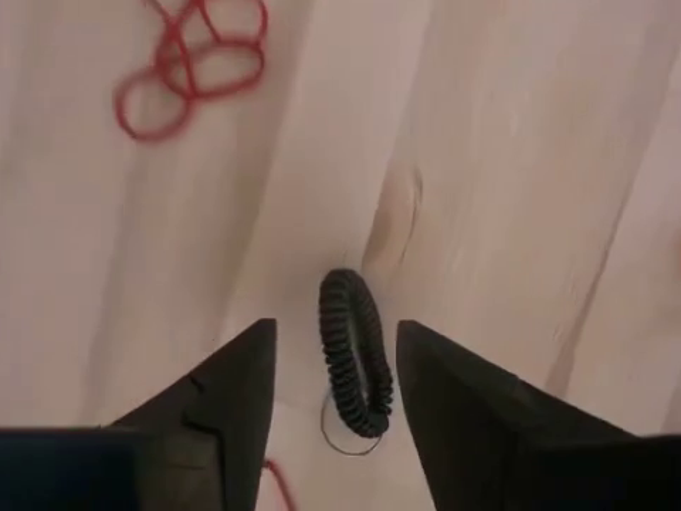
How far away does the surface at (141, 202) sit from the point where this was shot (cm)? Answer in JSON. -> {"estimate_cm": 16.2}
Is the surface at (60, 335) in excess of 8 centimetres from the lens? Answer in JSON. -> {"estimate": true}
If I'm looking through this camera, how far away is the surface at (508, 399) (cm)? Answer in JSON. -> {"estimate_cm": 7.0}
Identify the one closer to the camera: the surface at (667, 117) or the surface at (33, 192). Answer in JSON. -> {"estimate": "surface at (33, 192)"}
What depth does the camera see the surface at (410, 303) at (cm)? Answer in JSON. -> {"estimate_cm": 17.9}
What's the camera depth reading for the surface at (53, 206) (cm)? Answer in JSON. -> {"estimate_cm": 15.8}
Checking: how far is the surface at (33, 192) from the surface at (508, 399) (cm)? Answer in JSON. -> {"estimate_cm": 16.8}
